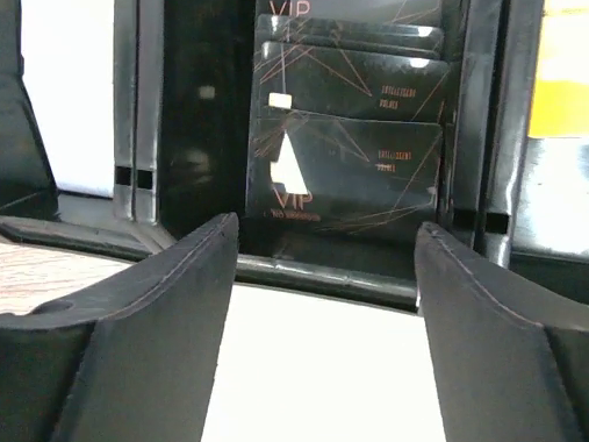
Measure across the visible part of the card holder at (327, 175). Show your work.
Actual size ≈ 5.6 cm
Edge pixels: (337, 233), (348, 118)
Size in the image = √((348 - 337)² + (233 - 118)²) = 116 px
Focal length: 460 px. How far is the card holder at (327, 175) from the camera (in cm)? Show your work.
Distance from the camera = focal length · actual size / size in the image = 460 · 5.6 / 116 = 22.2 cm
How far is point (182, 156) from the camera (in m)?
0.18
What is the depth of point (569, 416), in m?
0.06
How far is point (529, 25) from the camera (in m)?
0.13
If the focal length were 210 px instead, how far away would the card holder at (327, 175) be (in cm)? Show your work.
Distance from the camera = focal length · actual size / size in the image = 210 · 5.6 / 116 = 10.1 cm
